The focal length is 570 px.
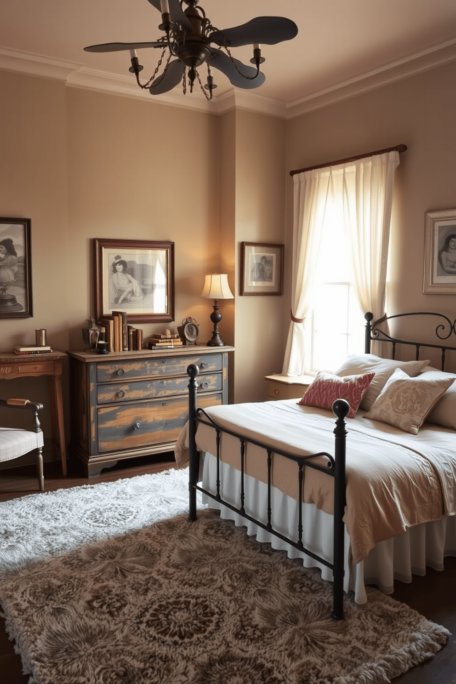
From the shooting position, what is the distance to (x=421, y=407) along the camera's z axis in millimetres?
3402

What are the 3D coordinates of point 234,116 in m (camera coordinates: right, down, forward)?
(0.06, -2.12, 5.37)

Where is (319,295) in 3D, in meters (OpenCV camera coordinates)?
(0.86, -0.44, 5.41)

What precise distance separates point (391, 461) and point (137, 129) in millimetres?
3795

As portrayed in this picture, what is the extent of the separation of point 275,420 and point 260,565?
87 cm

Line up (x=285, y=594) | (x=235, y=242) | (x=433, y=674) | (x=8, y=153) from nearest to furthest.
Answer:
(x=433, y=674) → (x=285, y=594) → (x=8, y=153) → (x=235, y=242)

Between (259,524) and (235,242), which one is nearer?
(259,524)

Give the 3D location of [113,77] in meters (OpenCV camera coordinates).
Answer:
(-0.97, -2.25, 4.86)

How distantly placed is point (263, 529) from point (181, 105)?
12.9ft

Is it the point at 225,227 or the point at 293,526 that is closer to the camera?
the point at 293,526

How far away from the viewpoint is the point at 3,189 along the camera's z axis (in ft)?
14.7

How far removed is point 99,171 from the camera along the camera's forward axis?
4.98 m

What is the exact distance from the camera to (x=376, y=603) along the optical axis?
269 cm

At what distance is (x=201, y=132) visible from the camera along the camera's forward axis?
5.51 meters

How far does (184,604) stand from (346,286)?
3.27 m

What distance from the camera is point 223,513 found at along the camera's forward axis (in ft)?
12.0

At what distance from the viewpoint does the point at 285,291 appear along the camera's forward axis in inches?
228

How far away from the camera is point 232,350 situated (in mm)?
5289

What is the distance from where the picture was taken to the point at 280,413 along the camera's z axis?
3766 mm

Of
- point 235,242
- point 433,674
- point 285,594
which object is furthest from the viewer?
point 235,242

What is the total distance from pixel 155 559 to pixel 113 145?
3.54 meters

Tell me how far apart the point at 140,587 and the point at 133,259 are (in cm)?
309
